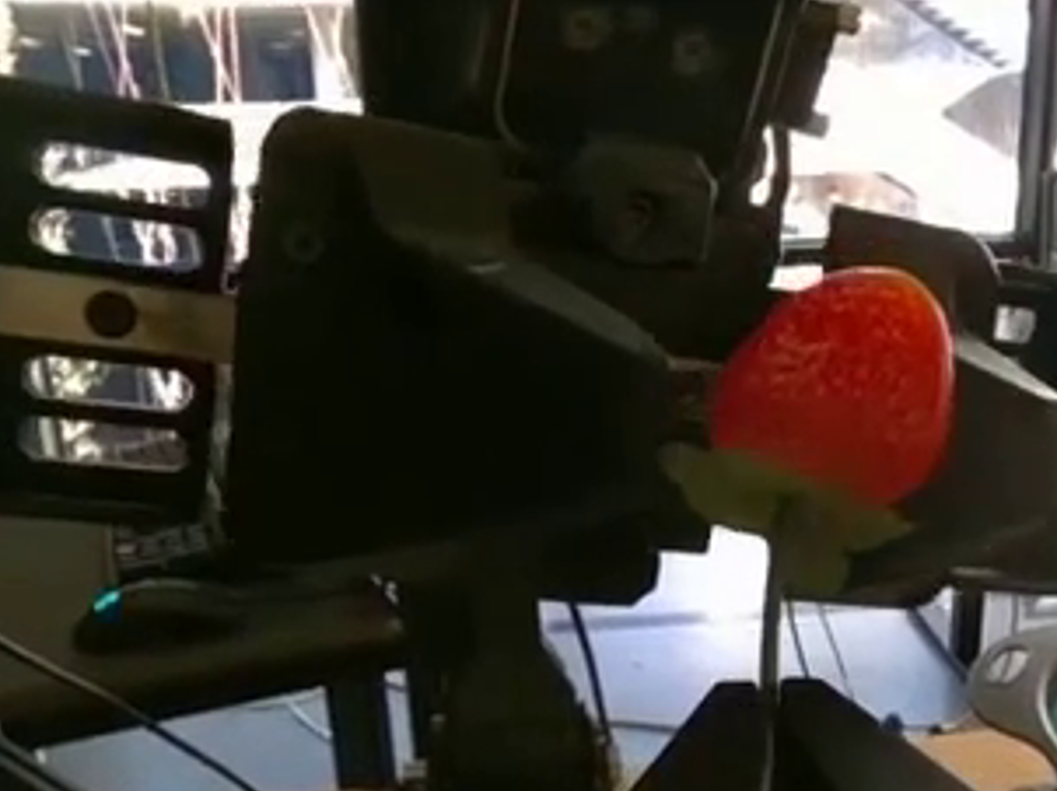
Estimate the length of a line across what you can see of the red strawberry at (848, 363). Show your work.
Actual size ≈ 2.4 cm
Edge pixels: (807, 478), (883, 268)
Size in the image = √((883 - 807)² + (478 - 268)²) = 223 px
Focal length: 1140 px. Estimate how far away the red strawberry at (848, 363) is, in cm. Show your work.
Distance = focal length · actual size / size in the image = 1140 · 2.4 / 223 = 12.3 cm
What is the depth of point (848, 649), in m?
2.85
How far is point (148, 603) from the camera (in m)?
0.89
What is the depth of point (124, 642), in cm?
86.4
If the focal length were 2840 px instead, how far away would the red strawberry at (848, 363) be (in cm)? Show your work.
Distance = focal length · actual size / size in the image = 2840 · 2.4 / 223 = 30.6 cm
